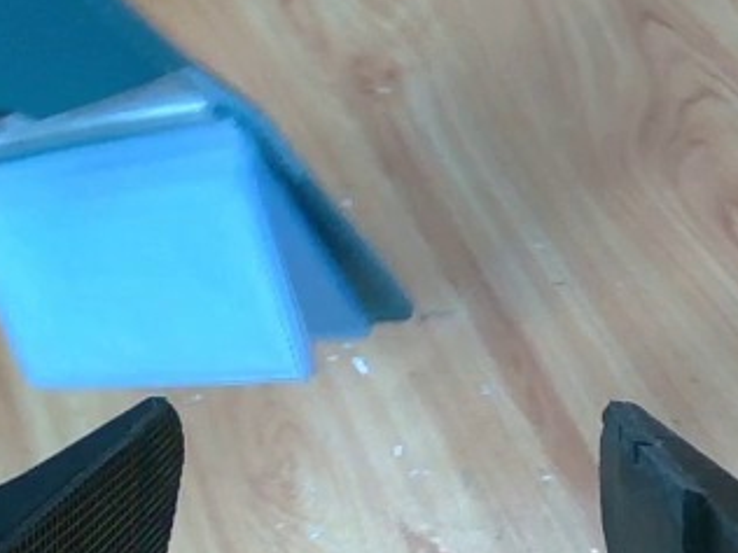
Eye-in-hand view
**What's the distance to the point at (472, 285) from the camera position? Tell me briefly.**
The point at (472, 285) appears at a camera distance of 37.8 cm.

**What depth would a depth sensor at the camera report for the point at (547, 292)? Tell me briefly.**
The distance between the lens and the point at (547, 292) is 36.2 cm.

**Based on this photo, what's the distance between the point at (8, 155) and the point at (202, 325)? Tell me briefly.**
Going straight from the point at (8, 155) to the point at (202, 325) covers 5.9 cm.

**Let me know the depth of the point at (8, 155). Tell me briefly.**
Looking through the camera, the point at (8, 155) is about 23.6 cm away.

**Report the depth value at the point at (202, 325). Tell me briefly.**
The distance from the camera to the point at (202, 325) is 23.4 cm.

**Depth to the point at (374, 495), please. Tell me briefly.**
In this image, the depth of the point at (374, 495) is roughly 37.2 cm.

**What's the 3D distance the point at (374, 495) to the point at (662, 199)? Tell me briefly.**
Straight-line distance, the point at (374, 495) to the point at (662, 199): 15.0 cm.

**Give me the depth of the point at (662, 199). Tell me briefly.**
The distance from the camera to the point at (662, 199) is 35.0 cm.

